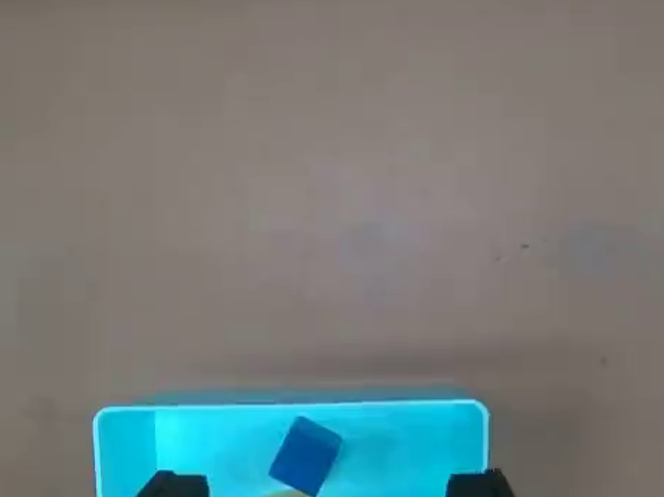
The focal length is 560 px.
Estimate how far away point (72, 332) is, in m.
0.544
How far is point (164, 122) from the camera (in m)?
0.528
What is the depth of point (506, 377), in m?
0.542
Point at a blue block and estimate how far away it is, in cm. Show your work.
Position in the image: (306, 456)
Opposite edges: (291, 485), (320, 427)
Apparent size = √((320 − 291)² + (485 − 427)²) = 65 px
Physical size ≈ 5.7 cm
Depth = focal length × physical size / apparent size = 560 × 5.7 / 65 = 49.1 cm
